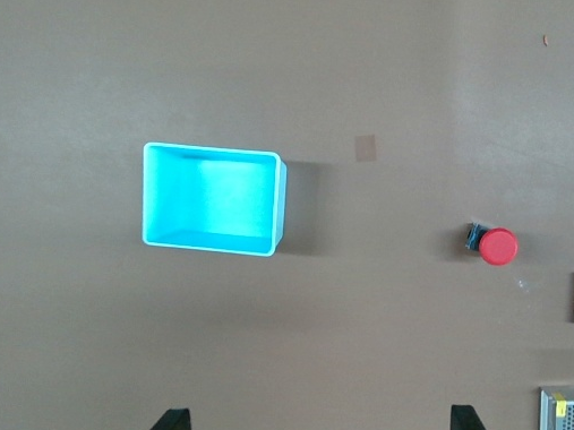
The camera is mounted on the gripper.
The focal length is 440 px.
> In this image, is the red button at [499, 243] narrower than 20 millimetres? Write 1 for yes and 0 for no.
0
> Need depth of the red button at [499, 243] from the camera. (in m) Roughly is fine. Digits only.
0.44
